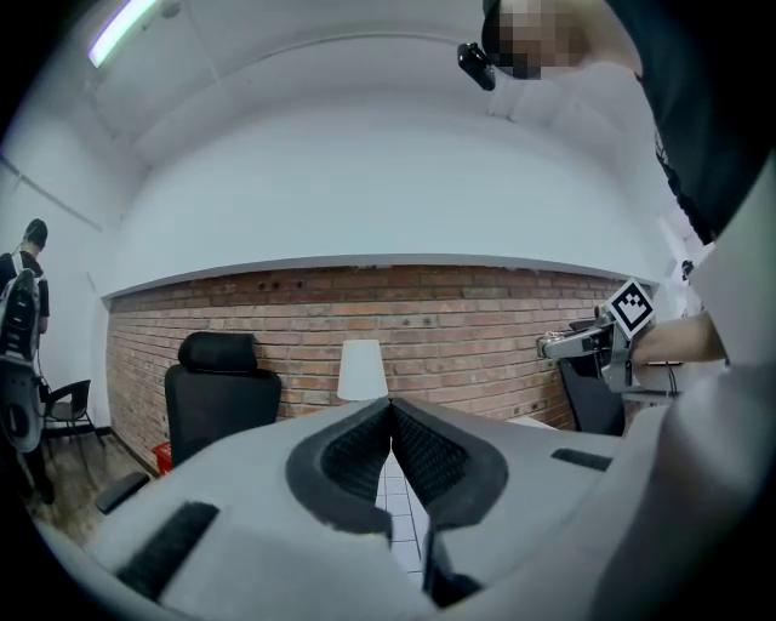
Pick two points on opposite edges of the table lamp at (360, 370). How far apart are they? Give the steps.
Real size ≈ 12.6 cm
Edge pixels: (341, 370), (383, 370)
Size in pixels = 383 − 341 = 42 px
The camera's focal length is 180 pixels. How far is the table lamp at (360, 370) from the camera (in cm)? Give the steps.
Distance = focal length × real size / size in pixels = 180 × 12.6 / 42 = 54.0 cm
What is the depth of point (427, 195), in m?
0.687
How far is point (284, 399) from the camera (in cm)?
64.8
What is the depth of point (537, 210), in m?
0.691
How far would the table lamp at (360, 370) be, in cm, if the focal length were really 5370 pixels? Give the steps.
Distance = focal length × real size / size in pixels = 5370 × 12.6 / 42 = 1611.0 cm
